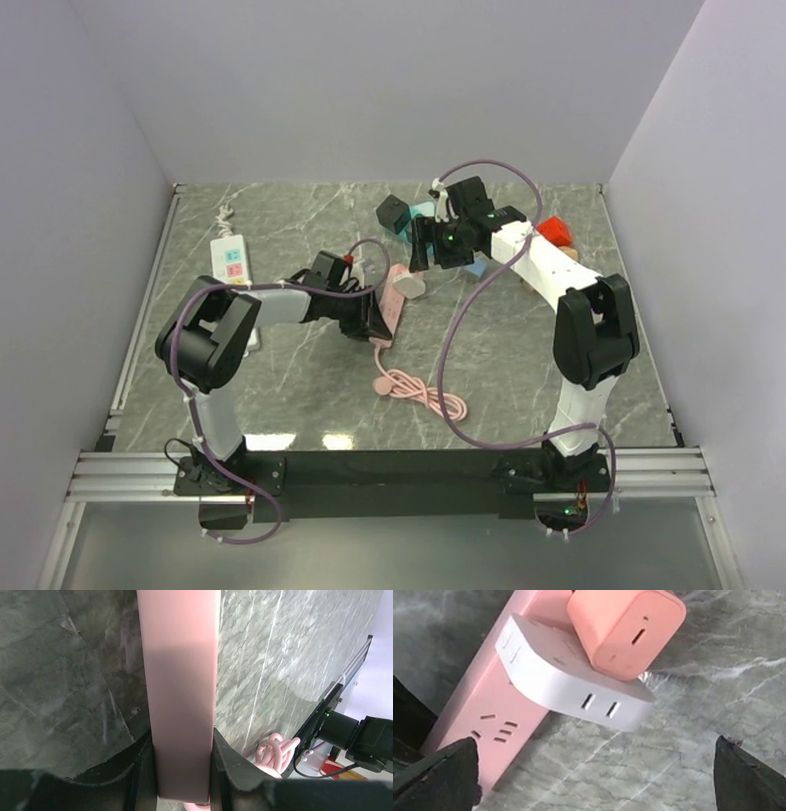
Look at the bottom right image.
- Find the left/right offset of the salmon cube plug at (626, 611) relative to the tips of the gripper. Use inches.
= 0.5 to the right
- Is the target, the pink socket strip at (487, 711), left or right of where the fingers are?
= left
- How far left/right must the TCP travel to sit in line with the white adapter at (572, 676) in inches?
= 0.3 to the left
